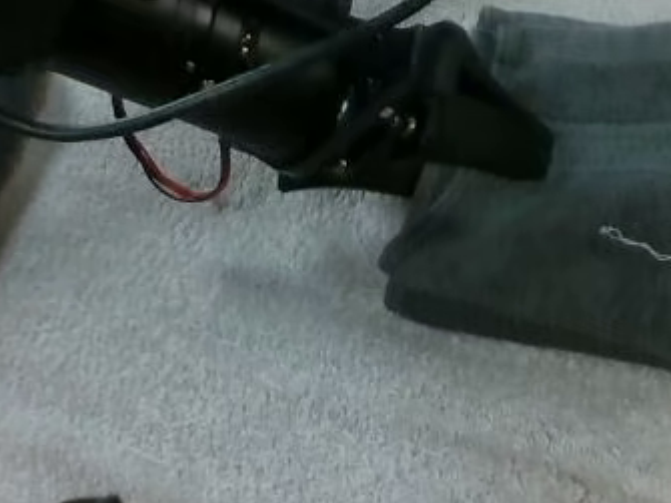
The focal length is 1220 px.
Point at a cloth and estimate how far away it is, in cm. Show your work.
Position in the image: (659, 115)
Endpoints: (539, 343), (625, 28)
Size in the image = sqrt((625 - 539)**2 + (343 - 28)**2) = 327 px
Physical size ~ 14.2 cm
Depth = focal length * physical size / size in the image = 1220 * 14.2 / 327 = 53.0 cm
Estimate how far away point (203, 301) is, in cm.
55.0
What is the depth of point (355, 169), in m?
0.46
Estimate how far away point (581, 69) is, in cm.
51.8
